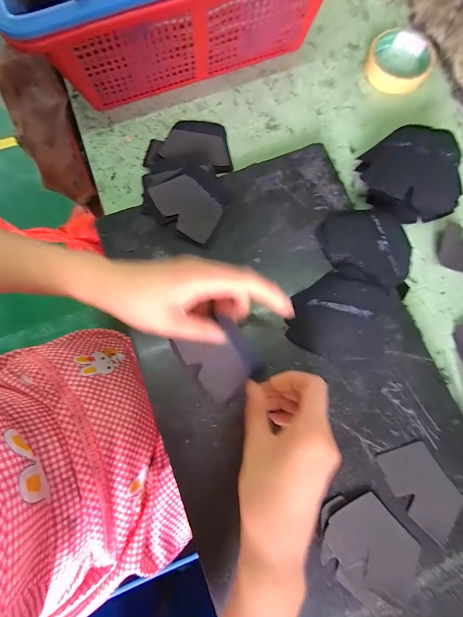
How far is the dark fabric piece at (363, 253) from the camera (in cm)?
31.4
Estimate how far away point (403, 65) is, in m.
0.382
